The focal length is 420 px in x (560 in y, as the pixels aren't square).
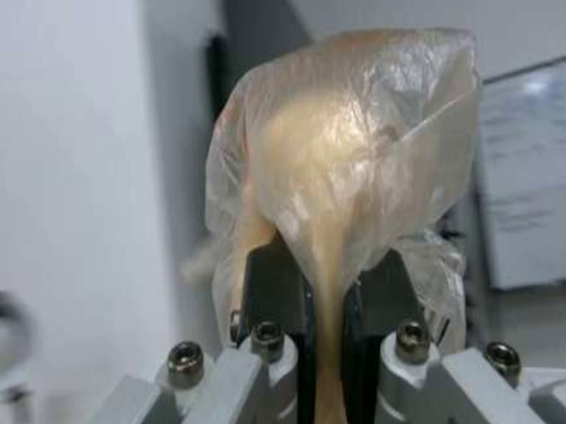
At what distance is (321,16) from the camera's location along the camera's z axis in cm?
274.2

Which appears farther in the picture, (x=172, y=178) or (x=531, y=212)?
(x=531, y=212)

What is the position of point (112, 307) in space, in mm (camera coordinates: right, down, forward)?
(-362, 154, 880)

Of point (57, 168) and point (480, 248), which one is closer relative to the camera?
point (57, 168)

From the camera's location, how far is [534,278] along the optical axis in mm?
2257

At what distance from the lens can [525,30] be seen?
2.351 m

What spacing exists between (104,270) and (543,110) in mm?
2297

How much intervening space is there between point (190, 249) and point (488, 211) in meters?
1.947

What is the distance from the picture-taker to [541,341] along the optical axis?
2.391 m

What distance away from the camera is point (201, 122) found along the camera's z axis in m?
1.006

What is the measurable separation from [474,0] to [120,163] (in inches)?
91.12

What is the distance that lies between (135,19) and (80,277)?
0.427 m

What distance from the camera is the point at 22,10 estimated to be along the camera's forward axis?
0.917 meters

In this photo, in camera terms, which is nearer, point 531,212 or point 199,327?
point 199,327

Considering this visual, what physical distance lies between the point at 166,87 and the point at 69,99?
206mm

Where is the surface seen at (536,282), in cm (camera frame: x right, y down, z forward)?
(138.8, 29.2, 225.7)

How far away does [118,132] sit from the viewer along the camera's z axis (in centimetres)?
85.9

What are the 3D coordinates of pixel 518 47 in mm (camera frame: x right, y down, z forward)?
(1337, -699, 2362)

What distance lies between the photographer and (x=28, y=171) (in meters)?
0.923

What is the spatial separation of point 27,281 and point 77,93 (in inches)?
13.56

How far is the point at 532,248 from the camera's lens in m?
2.255
